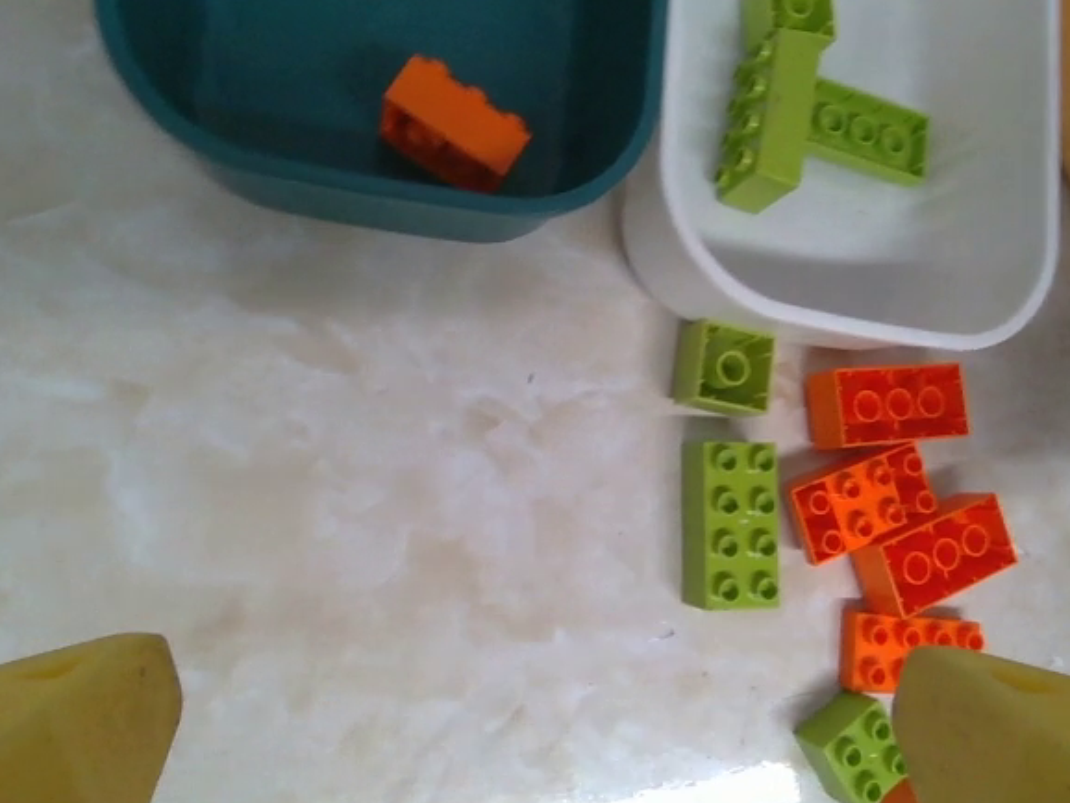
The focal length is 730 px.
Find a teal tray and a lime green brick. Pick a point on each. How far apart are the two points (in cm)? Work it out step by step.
Teal tray: pixel (267, 61), depth: about 26.4 cm
Lime green brick: pixel (863, 132), depth: about 31.7 cm
Offset across the image: about 24.2 cm
Depth offset = 31.7 - 26.4 = 5.3 cm
Distance = sqrt(offset across the image^2 + depth offset^2) = sqrt(24.2^2 + 5.3^2) = 24.8 cm
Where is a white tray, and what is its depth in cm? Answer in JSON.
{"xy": [859, 261], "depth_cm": 32.2}
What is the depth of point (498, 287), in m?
0.281
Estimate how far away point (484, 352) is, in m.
0.277
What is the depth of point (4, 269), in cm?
23.8
